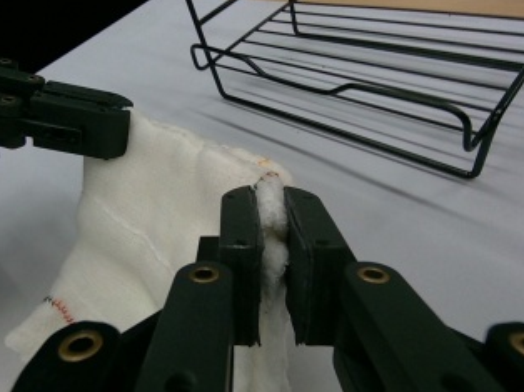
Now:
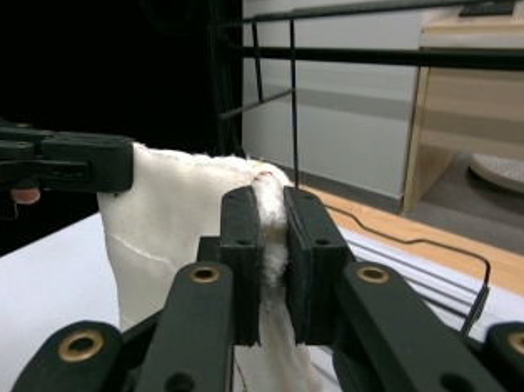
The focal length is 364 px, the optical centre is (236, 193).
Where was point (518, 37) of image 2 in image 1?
out of view
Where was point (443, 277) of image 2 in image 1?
[497, 31]
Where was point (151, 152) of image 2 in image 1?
moved
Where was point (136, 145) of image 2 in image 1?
moved
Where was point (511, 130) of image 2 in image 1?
out of view
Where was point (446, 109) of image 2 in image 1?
out of view
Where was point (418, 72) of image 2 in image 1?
out of view
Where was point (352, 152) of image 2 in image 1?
out of view
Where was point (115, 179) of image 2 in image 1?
moved
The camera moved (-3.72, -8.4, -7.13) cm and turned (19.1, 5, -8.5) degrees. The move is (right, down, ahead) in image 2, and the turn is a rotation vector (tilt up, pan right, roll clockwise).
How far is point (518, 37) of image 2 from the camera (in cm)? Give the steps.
Same point in image 1: out of view, so can't triangulate
Depth by eye: about 102.9 cm
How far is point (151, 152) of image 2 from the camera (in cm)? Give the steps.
Same point in image 1: it moved, so can't triangulate
Depth by eye: about 17.1 cm
